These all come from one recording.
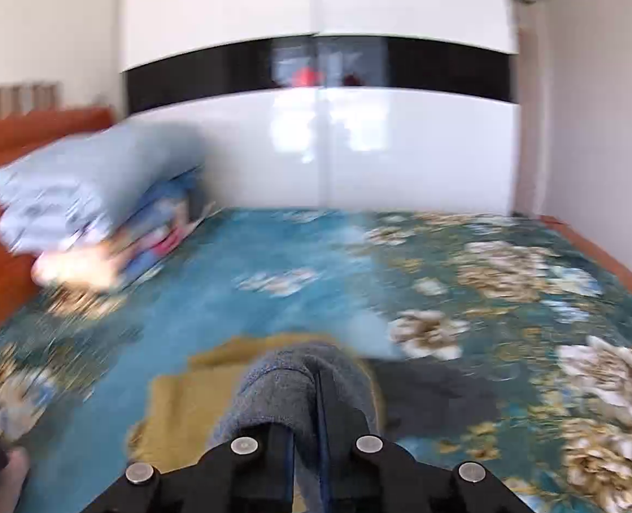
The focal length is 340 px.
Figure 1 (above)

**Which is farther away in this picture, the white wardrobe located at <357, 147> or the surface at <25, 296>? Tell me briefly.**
The white wardrobe located at <357, 147> is the more distant one.

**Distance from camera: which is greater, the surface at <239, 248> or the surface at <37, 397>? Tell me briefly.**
The farther one is the surface at <239, 248>.

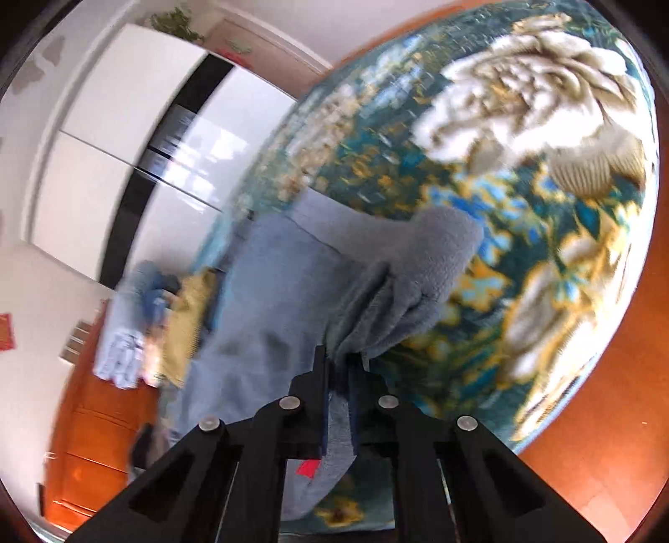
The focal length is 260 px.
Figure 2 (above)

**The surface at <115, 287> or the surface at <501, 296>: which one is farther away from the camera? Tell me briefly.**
That would be the surface at <115, 287>.

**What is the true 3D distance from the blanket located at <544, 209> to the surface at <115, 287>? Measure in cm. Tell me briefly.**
It comes to 253.7 cm.

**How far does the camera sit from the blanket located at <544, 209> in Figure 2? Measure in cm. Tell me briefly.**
It's roughly 10.4 cm from the lens.

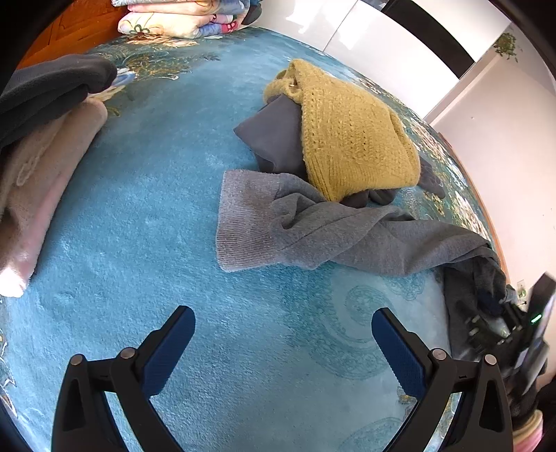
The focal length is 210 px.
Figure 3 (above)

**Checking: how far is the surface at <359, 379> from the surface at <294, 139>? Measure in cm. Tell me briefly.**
Roughly 25.8 cm in a straight line.

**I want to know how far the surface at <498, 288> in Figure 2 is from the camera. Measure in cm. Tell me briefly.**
That's 11.7 cm.

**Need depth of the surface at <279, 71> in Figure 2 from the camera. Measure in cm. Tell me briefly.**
Its depth is about 244.3 cm.

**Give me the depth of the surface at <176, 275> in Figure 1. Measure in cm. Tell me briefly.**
Depth: 89.7 cm.

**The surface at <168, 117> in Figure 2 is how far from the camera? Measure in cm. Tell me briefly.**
126.4 cm, roughly.

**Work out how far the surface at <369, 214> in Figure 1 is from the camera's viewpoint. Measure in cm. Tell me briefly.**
Estimated at 133.9 cm.

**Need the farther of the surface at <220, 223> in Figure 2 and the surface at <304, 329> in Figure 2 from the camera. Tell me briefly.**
The surface at <220, 223> in Figure 2 is the farther one.

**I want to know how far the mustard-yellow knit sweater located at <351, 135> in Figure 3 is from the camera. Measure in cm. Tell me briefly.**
Maybe 23.4 cm.

